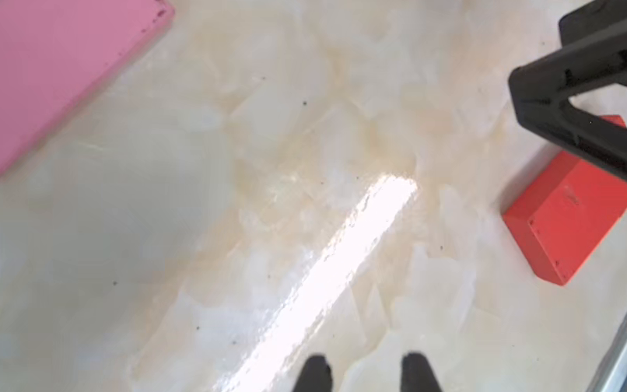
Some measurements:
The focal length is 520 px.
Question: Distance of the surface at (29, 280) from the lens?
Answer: 5.9 inches

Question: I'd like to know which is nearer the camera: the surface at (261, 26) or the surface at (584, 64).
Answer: the surface at (584, 64)

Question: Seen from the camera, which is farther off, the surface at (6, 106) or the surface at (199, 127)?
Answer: the surface at (199, 127)

